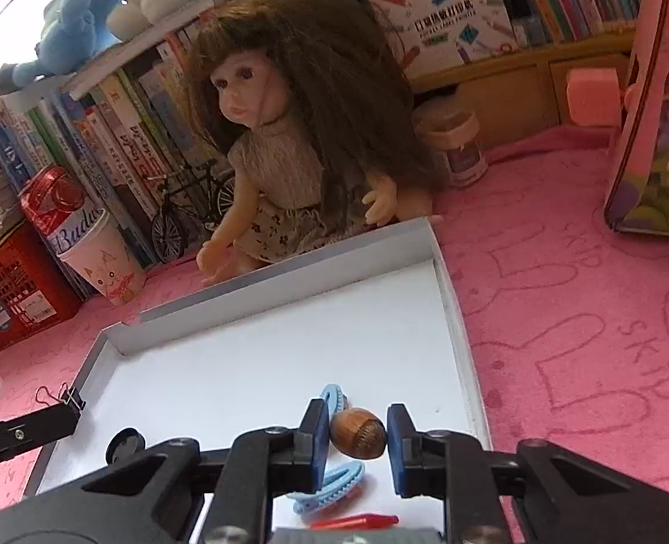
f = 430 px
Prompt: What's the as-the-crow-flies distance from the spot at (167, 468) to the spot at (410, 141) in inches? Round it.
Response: 12 in.

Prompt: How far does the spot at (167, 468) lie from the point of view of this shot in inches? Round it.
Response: 3 in.

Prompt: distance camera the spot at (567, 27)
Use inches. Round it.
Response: 13 in.

